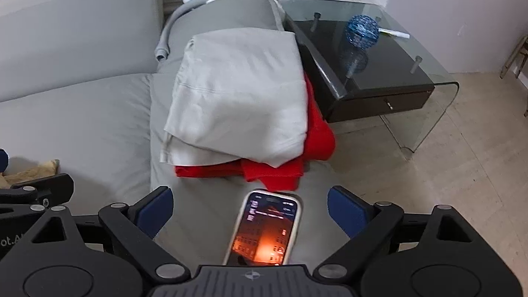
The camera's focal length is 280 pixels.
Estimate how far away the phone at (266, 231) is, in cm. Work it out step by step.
Physical span: about 8.0 cm
Edges: (236, 224), (293, 239)
Apparent span = sqrt((293 - 236)^2 + (239 - 224)^2) = 59 px
Distance from the camera = focal length * physical span / apparent span = 280 * 8.0 / 59 = 38.0 cm
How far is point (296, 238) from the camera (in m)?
0.352
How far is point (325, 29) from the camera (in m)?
0.749
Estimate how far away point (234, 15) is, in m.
0.603
